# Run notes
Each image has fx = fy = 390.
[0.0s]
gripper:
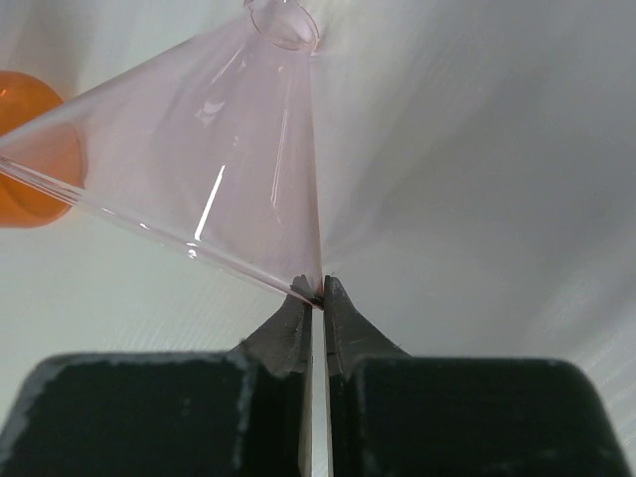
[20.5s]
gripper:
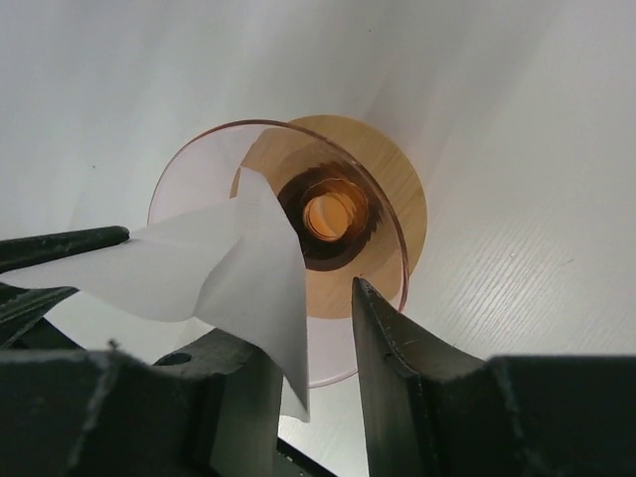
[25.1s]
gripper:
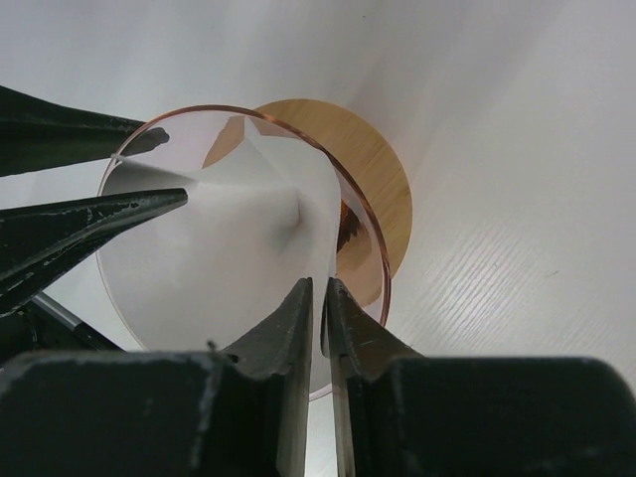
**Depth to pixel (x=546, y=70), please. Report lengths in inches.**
11.4 inches

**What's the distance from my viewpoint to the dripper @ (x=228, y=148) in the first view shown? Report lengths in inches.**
7.3 inches

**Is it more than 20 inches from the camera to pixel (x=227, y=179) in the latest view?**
no

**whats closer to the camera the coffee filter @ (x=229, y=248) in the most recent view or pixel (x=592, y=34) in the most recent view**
the coffee filter @ (x=229, y=248) in the most recent view

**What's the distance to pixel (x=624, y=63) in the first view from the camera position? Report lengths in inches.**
4.9 inches

